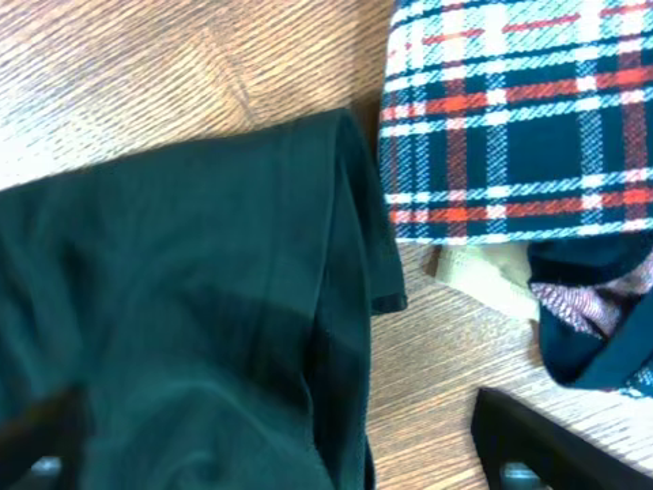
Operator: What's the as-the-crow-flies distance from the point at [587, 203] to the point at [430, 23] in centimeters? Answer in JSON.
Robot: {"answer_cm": 7}
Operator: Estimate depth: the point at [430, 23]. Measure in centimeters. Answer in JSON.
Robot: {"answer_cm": 14}
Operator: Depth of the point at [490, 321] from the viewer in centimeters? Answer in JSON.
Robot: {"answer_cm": 19}
